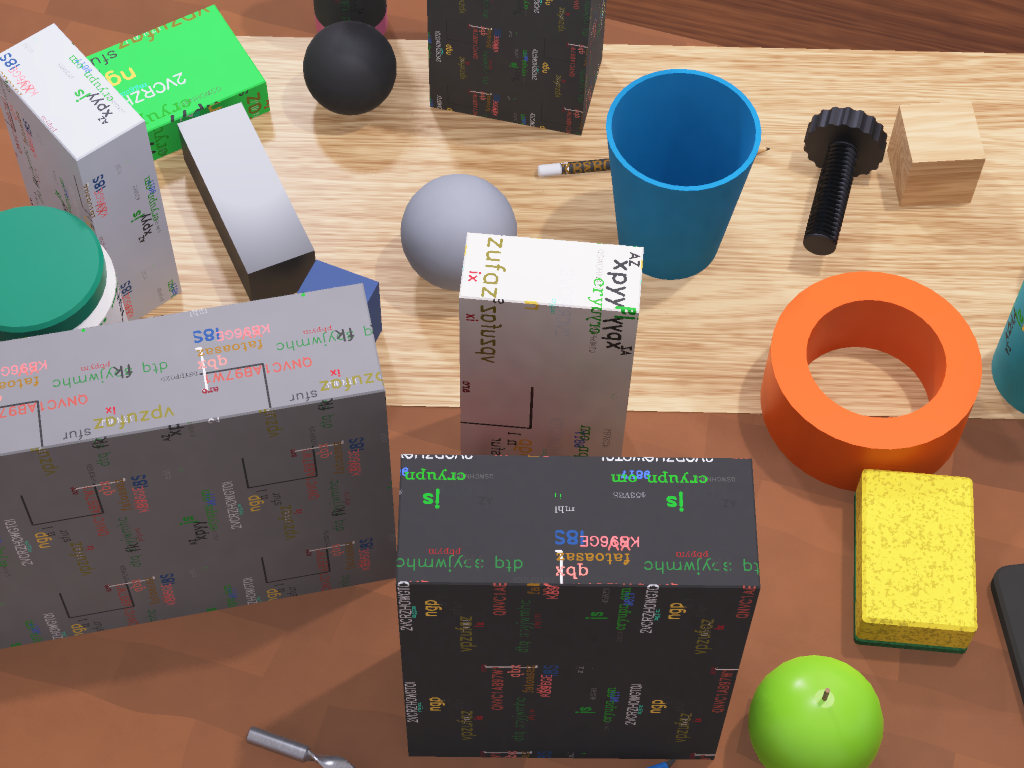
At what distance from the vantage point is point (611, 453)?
1090 mm

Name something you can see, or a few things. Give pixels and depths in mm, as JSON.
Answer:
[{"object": "box", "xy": [573, 603], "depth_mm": 879}]

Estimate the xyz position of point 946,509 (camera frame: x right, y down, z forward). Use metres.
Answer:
(0.230, 0.066, 1.078)

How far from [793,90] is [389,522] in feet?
1.374

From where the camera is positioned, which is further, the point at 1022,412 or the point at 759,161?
the point at 759,161

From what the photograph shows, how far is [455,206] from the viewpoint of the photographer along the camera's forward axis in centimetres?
113.2

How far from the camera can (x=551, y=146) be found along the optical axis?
1.240 m

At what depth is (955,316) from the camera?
1.121m

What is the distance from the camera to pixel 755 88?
4.154ft

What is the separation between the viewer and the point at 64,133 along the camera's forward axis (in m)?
1.040

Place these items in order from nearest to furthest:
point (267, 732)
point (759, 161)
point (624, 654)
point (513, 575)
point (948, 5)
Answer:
1. point (513, 575)
2. point (624, 654)
3. point (267, 732)
4. point (759, 161)
5. point (948, 5)

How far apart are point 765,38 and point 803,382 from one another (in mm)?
1149

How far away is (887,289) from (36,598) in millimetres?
487

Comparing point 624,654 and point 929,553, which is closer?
point 624,654

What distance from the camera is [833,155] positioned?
119.9 centimetres

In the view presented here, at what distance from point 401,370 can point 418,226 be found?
8.2cm

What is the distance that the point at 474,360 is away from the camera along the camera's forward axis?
1023mm

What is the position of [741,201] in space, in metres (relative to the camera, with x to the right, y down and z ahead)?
(0.138, -0.109, 1.220)
